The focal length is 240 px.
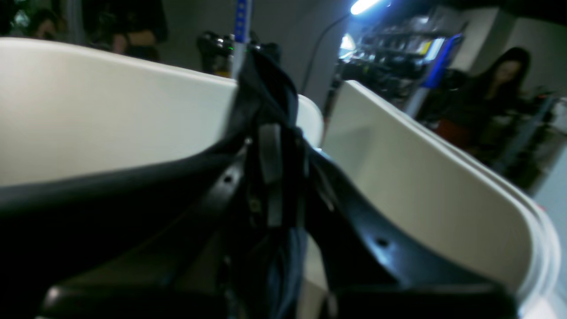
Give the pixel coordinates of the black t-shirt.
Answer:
(270, 89)

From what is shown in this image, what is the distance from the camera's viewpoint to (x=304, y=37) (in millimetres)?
1334
